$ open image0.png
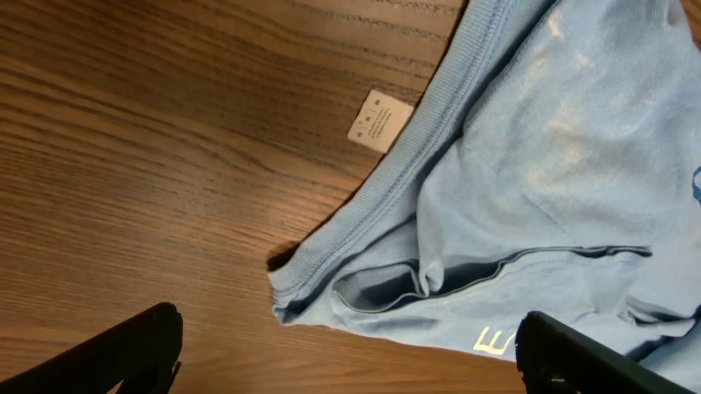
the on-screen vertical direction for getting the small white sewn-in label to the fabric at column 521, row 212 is down
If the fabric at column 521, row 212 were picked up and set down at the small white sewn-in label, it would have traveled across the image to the left.
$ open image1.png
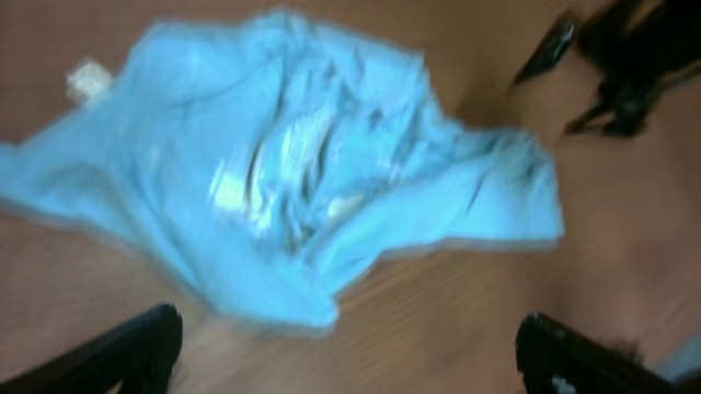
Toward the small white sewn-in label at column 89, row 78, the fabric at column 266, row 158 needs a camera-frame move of 140 millimetres to the left, 63 millimetres up and 54 millimetres back.
